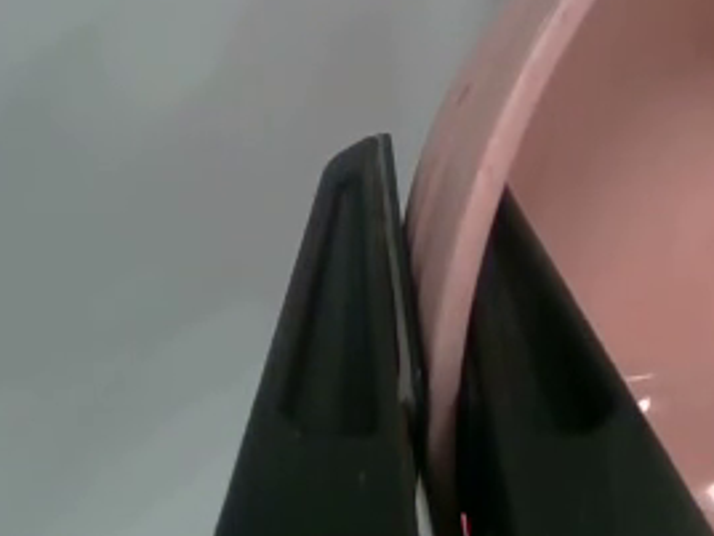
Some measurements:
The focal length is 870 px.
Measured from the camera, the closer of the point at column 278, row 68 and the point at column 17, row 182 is the point at column 17, row 182.
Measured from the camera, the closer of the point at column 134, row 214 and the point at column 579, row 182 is the point at column 579, row 182.
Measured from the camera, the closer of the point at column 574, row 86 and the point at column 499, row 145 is the point at column 499, row 145.
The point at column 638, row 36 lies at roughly 12.2 centimetres from the camera.
